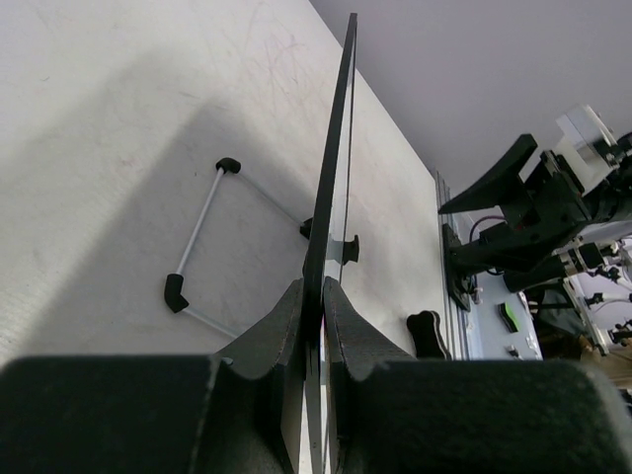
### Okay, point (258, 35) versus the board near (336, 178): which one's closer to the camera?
The board near (336, 178)

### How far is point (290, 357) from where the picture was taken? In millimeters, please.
77 millimeters

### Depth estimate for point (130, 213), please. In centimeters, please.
25.7 centimeters

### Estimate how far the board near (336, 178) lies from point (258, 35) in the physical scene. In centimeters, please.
42.9 centimeters

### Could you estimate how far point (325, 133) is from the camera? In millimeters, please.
535 millimeters

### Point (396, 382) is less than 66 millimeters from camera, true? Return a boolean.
True

